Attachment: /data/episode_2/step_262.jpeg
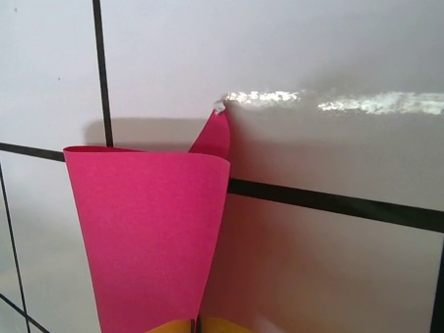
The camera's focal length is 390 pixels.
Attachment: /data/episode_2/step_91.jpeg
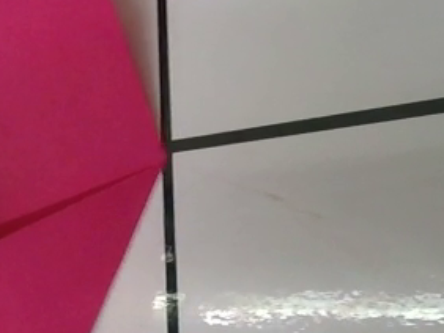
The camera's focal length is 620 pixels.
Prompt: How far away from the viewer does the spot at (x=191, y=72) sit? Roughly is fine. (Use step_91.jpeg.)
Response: 19 cm

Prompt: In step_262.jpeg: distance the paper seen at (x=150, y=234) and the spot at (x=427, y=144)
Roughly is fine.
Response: 7 cm

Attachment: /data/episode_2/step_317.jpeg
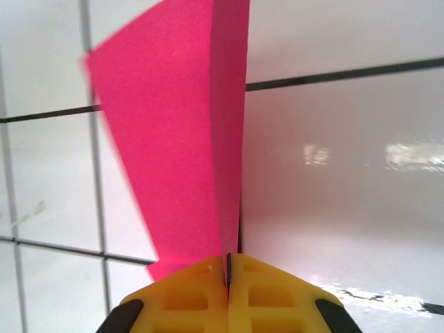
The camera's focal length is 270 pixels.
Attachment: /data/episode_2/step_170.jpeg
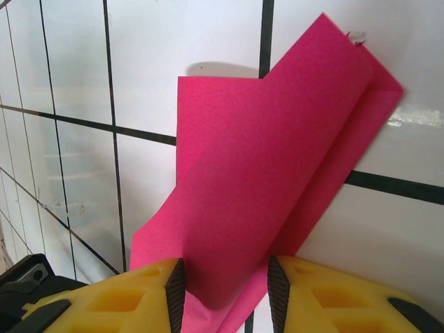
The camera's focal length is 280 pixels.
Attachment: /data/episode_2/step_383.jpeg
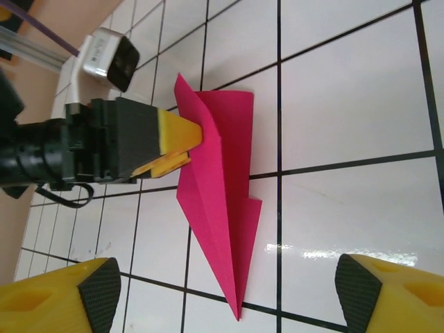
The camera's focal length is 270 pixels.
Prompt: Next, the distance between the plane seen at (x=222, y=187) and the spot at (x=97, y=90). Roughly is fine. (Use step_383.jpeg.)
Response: 14 cm

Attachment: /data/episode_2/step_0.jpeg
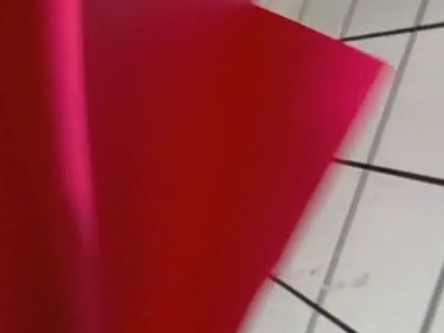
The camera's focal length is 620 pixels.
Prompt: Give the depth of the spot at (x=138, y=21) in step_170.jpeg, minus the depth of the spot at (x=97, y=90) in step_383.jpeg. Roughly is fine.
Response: -12 cm

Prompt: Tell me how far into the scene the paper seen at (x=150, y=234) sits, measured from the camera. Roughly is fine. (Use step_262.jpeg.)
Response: 11 cm

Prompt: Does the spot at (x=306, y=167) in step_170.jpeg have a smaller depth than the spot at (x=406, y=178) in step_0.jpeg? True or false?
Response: true

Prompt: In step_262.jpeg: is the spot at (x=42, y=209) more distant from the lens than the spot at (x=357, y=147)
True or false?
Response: true

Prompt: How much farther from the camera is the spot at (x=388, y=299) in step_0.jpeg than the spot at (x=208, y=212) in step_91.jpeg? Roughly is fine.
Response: 18 cm

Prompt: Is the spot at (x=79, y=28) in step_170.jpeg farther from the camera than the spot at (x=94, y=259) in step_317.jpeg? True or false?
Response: false

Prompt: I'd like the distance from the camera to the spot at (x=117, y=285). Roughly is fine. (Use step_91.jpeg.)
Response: 19 cm

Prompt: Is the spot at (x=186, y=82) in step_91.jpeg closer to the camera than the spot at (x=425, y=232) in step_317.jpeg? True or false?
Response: false

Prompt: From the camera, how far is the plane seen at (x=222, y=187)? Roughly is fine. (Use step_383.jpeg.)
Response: 21 cm

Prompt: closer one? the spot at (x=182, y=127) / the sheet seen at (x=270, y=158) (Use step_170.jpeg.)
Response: the sheet seen at (x=270, y=158)

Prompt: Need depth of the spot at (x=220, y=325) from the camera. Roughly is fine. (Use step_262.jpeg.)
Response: 8 cm

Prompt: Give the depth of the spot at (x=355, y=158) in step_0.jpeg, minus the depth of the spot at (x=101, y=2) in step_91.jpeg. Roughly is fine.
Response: 25 cm

